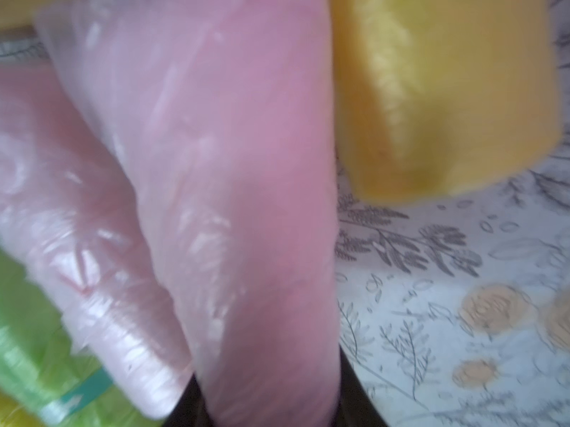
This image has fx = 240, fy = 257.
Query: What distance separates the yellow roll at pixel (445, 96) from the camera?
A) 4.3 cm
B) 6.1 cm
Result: B
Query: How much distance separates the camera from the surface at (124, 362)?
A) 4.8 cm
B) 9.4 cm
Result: B
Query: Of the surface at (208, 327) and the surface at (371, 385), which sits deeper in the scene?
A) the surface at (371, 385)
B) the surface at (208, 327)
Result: A
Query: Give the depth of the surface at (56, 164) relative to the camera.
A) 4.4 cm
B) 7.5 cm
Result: B
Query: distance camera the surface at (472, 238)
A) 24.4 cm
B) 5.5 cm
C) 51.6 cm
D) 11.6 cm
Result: D
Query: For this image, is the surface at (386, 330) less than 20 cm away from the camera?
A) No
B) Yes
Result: B
